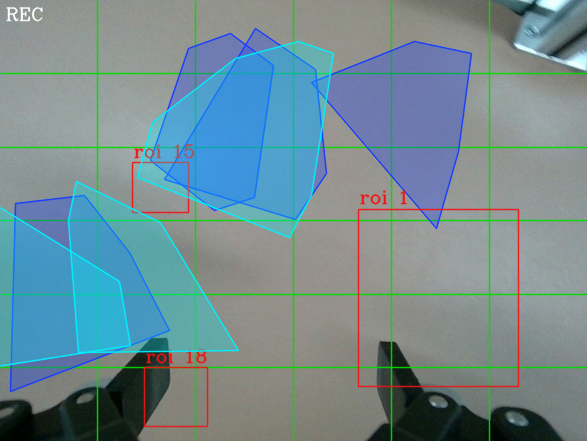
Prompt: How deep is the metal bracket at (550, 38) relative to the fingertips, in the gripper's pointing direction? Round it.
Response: About 23 cm

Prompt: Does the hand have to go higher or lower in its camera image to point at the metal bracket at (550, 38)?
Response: Up

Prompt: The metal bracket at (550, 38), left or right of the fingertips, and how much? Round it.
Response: Right by 28 cm

